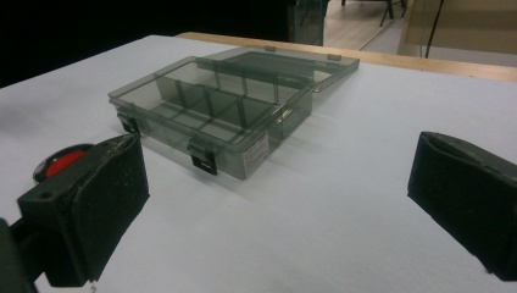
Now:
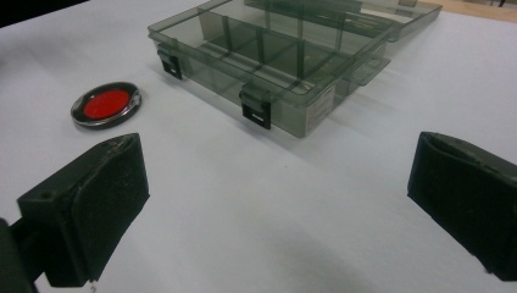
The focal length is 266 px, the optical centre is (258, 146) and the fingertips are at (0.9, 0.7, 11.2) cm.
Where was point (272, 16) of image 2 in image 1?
[221, 76]
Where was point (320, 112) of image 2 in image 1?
[257, 156]
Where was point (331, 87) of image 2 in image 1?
[264, 134]
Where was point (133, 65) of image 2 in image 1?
[96, 126]
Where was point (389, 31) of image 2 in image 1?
[312, 83]
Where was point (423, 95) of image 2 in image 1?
[346, 134]
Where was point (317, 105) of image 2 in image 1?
[253, 150]
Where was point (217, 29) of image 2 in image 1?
[172, 91]
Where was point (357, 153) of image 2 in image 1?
[291, 188]
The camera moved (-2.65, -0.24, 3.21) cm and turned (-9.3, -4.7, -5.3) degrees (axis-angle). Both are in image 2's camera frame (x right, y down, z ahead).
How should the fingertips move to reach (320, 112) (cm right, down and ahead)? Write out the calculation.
In image 1: (257, 156)
Lens distortion: small
Corrected for the turn = (257, 156) rotated by (9.3, 4.7, 5.3) degrees = (280, 114)
Parallax in x = 280 - 320 = -40 px
Pixels from centre = 280 - 258 = 22 px
Depth = (focal length * move right - pixels from centre * move ahead) / parallax = (266 * (-2.65) - 22 * 3.21) / (-40) = (-704.9 - 70.62) / (-40) = -775.52 / (-40) = 19.4 cm
Right of the camera = (x - centre x) * depth / focal length = (320 - 258) * 19.4 / 266 = 4.5 cm
Down from the camera = (y - centre y) * depth / focal length = (112 - 146) * 19.4 / 266 = -2.5 cm
From the fingertips = (right, down, depth) - fingertips = (4.5, -2.5, 19.4) - (0.9, 0.7, 11.2) = (3.6, -3.2, 8.2) cm
Would closing now pinch that exact spot? no
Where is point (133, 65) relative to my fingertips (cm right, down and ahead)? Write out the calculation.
In image 1: (96, 126)
Lens distortion: small
Corrected for the turn = (96, 126) rotated by (9.3, 4.7, 5.3) degrees = (125, 70)
Parallax in x = 125 - 133 = -8 px, too small to triangulate
Depth ~ 30.3 cm
Right of the camera = (x - centre x) * depth / focal length = (133 - 258) * 30.3 / 266 = -14.2 cm
Down from the camera = (y - centre y) * depth / focal length = (65 - 146) * 30.3 / 266 = -9.2 cm
From the fingertips = (right, down, depth) - fingertips = (-14.2, -9.2, 30.3) - (0.9, 0.7, 11.2) = (-15.1, -9.9, 19.1) cm
Would closing now pinch that exact spot? no
